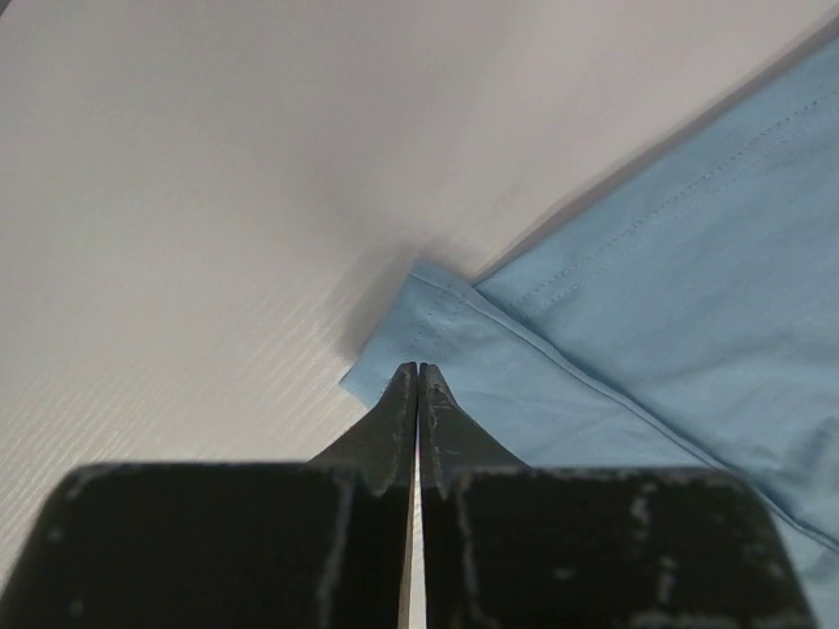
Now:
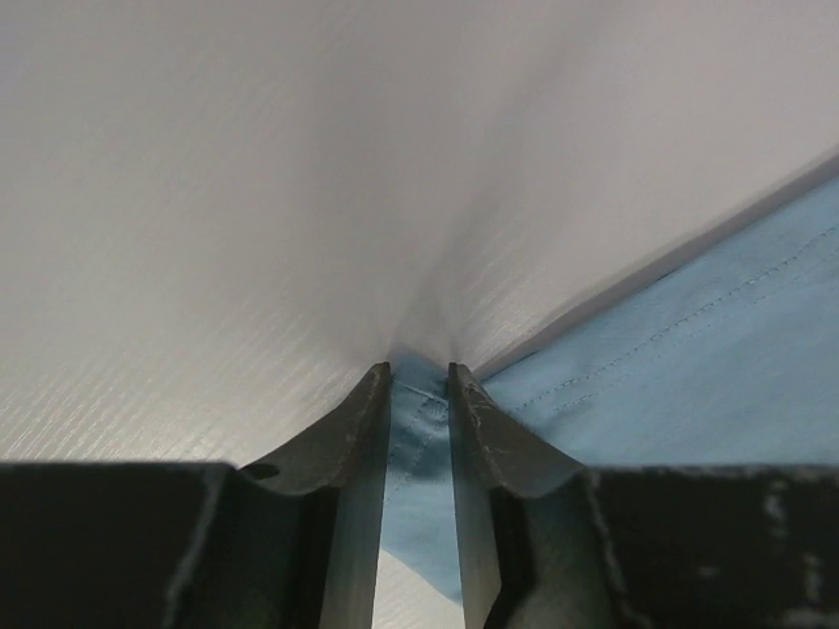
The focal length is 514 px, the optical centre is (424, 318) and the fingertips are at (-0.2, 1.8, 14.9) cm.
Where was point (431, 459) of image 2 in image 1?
[446, 348]
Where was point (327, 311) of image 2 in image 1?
[354, 218]
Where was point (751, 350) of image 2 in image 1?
[713, 238]
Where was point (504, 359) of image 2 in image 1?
[505, 257]
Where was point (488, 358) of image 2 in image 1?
[491, 257]
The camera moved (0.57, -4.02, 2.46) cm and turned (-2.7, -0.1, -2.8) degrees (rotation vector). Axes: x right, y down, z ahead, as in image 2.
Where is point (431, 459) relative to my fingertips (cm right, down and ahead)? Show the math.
Match in image 1: (446, 348)
Lens distortion: small
Without the rotation = (446, 348) rotated by (2.7, 0.1, 2.8) degrees = (446, 325)
Shift in y = 325 - 459 = -134 px
Pixels from centre = 325 - 318 = 7 px
Depth = (focal length · move down - pixels from centre · move ahead) / shift = (514 · (-4.02) - 7 · 2.46) / (-134) = (-2066.28 - 17.22) / (-134) = -2083.5 / (-134) = 15.5 cm
Right of the camera = (x - centre x) · depth / focal length = (431 - 424) · 15.5 / 514 = 0.2 cm
Down from the camera = (y - centre y) · depth / focal length = (459 - 318) · 15.5 / 514 = 4.3 cm
From the fingertips = (right, down, depth) - fingertips = (0.2, 4.3, 15.5) - (-0.2, 1.8, 14.9) = (0.4, 2.5, 0.6) cm
If I closed now, would that point be between the fingertips? no
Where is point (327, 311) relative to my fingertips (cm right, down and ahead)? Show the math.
Match in image 1: (354, 218)
Lens distortion: small
Without the rotation = (354, 218) rotated by (2.7, 0.1, 2.8) degrees = (360, 189)
Shift in y = 189 - 311 = -122 px
Pixels from centre = 189 - 318 = -129 px
Depth = (focal length · move down - pixels from centre · move ahead) / shift = (514 · (-4.02) - (-129) · 2.46) / (-122) = (-2066.28 - (-317.34)) / (-122) = -1748.94 / (-122) = 14.3 cm
Right of the camera = (x - centre x) · depth / focal length = (327 - 424) · 14.3 / 514 = -2.7 cm
Down from the camera = (y - centre y) · depth / focal length = (311 - 318) · 14.3 / 514 = -0.2 cm
From the fingertips = (right, down, depth) - fingertips = (-2.7, -0.2, 14.3) - (-0.2, 1.8, 14.9) = (-2.5, -2.0, -0.6) cm
If I closed now, would that point be between the fingertips? maybe
